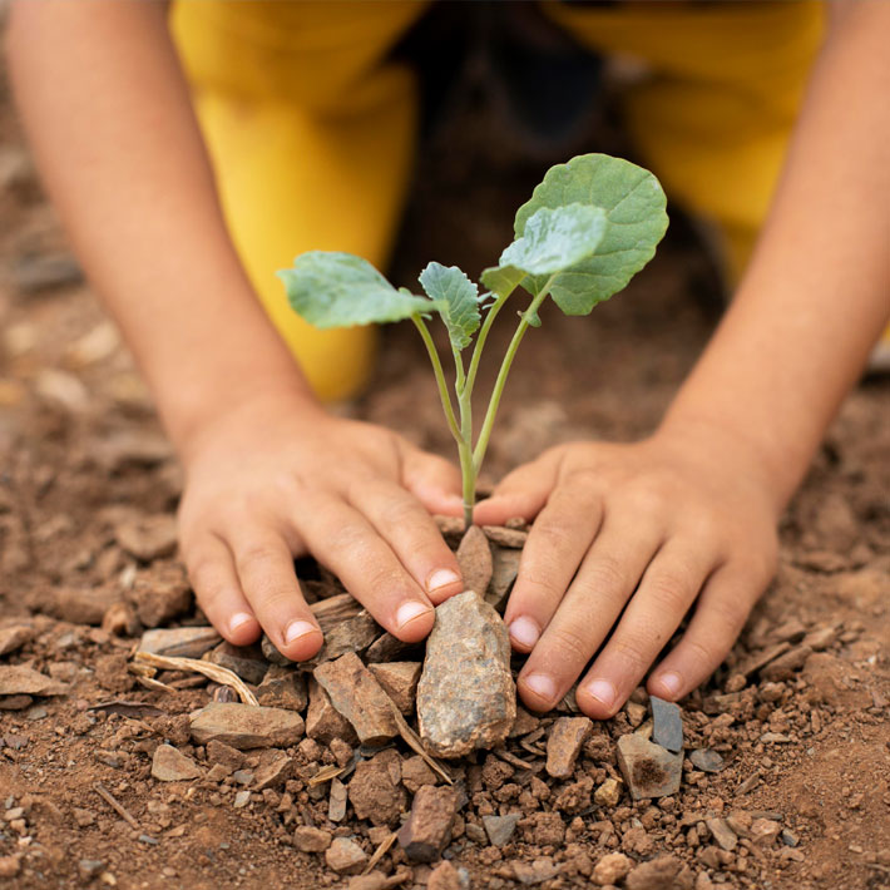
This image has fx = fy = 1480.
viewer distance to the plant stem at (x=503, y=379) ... 483 mm
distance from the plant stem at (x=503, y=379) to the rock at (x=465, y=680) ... 99 mm
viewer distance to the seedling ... 440 mm
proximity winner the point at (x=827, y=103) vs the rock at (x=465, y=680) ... The rock at (x=465, y=680)
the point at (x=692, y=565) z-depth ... 544 mm
